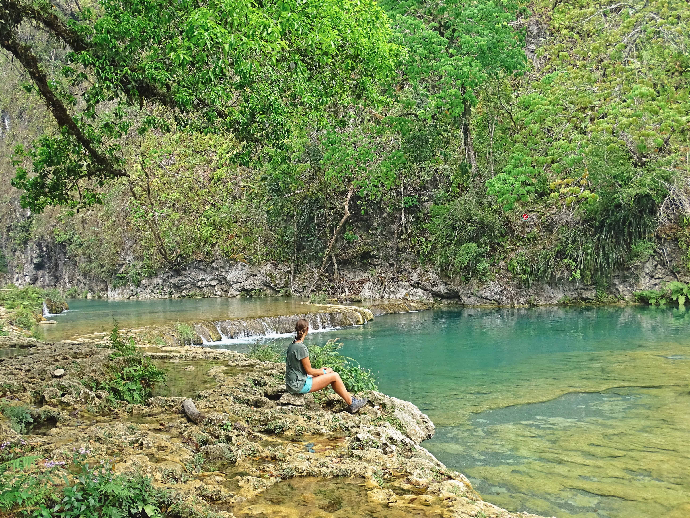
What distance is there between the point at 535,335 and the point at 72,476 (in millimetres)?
12660

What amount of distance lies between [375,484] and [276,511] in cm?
88

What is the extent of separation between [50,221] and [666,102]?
33.0 m

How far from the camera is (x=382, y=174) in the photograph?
2086cm

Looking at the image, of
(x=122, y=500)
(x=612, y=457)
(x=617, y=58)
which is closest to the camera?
(x=122, y=500)

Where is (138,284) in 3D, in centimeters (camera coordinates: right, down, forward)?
(-1119, 138, 2889)

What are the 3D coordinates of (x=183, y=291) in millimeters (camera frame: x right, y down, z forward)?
(-8322, 1678, 27500)

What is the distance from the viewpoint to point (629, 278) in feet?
64.5

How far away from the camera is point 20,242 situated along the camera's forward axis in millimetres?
35281

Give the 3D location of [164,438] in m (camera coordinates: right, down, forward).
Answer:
(-1.65, 1.63, 4.87)

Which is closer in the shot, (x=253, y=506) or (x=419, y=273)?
(x=253, y=506)

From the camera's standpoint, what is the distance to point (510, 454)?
595 centimetres

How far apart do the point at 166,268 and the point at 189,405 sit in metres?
23.7

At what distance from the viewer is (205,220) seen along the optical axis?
88.1ft

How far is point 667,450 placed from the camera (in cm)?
588

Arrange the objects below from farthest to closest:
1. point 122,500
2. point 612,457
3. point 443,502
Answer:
point 612,457 → point 443,502 → point 122,500

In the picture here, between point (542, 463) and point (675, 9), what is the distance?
18381 millimetres

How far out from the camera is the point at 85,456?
407 centimetres

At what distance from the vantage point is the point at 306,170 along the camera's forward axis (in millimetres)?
24109

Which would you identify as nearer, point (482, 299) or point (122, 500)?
point (122, 500)

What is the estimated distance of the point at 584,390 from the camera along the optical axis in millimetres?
8531

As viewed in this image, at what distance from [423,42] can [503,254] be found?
863 cm

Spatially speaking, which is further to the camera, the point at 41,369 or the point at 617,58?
the point at 617,58
